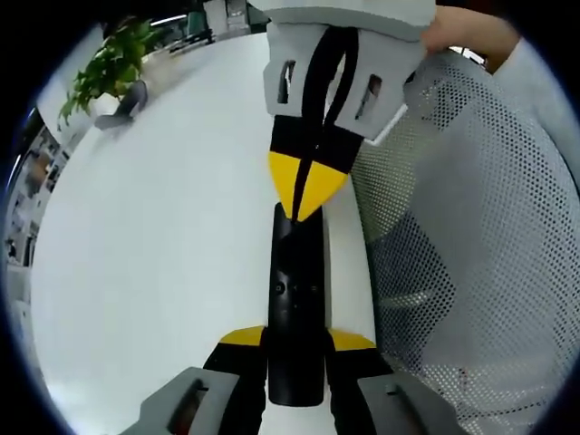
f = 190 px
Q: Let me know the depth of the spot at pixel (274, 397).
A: Maybe 8.1 cm.
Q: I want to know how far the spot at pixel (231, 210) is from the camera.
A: 16.1 cm or so.
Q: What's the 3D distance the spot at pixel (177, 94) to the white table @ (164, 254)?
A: approx 40.4 cm
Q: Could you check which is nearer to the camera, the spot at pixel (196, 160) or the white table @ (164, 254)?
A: the white table @ (164, 254)
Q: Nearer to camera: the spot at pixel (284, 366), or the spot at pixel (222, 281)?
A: The spot at pixel (284, 366), it seems.
